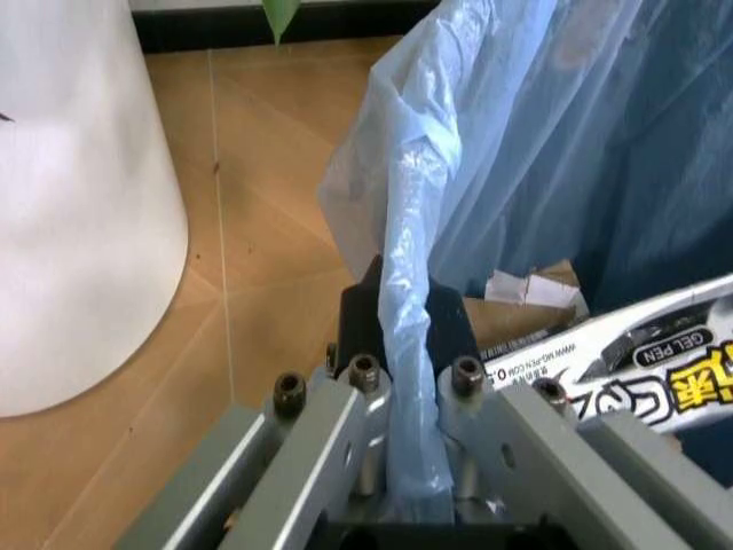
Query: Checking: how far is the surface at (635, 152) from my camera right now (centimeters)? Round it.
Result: I'd estimate 18 centimeters.
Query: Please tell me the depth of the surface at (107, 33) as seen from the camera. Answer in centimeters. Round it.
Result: 32 centimeters or so.
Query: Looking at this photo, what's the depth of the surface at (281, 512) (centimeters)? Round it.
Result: About 6 centimeters.
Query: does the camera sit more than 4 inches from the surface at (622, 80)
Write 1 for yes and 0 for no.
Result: 1
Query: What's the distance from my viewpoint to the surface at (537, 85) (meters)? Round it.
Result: 0.16 meters from the camera.
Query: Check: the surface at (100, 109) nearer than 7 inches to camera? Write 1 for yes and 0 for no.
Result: 0
